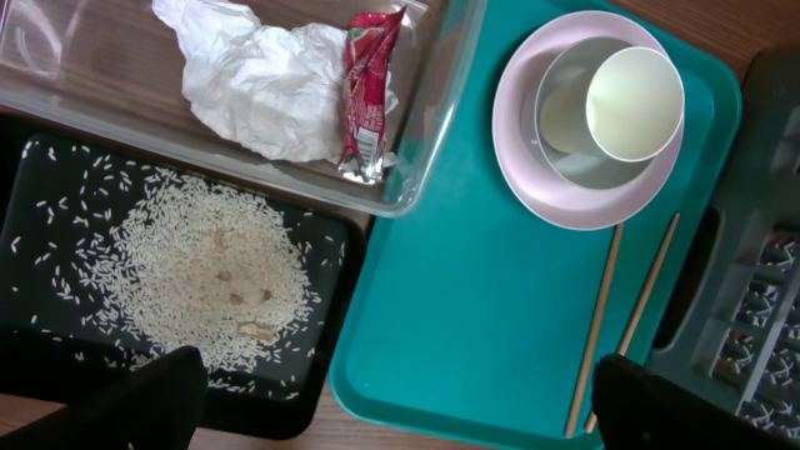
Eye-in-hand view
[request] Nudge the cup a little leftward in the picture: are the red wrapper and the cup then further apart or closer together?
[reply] closer together
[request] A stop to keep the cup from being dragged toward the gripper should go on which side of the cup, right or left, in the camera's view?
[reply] left
